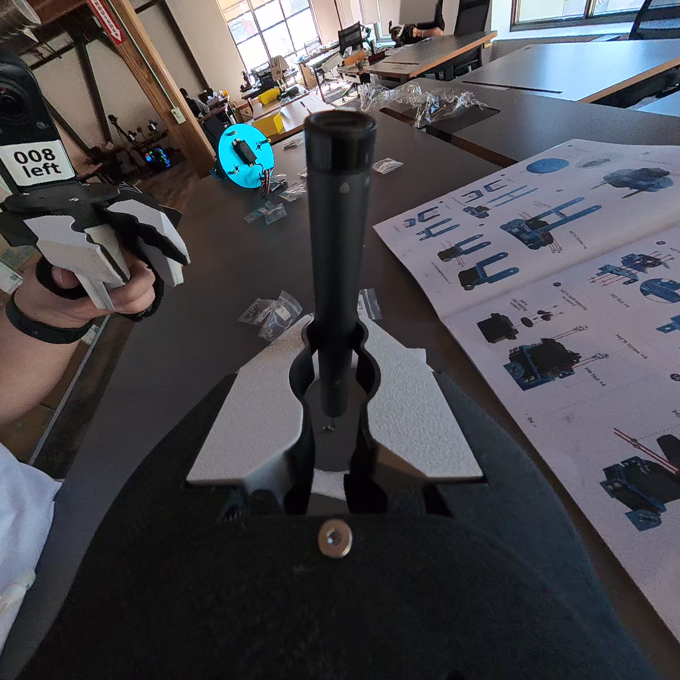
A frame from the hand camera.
Along the optical axis, the point at column 34, row 463 is offset behind the point at column 239, row 207 by 123.2 centimeters.
In camera coordinates, the point at column 588, row 241 has a depth of 25.0 centimeters.
Comparing the point at column 65, row 260 and the point at column 44, row 568, the more distant object is the point at column 44, row 568.
The photo places the point at column 408, row 261 at a depth of 31.1 centimeters.
As the crow flies, the point at column 65, row 260 to the point at column 34, row 463 is 262.7 centimeters.
The point at column 577, row 235 lies at roughly 25.5 centimeters from the camera.
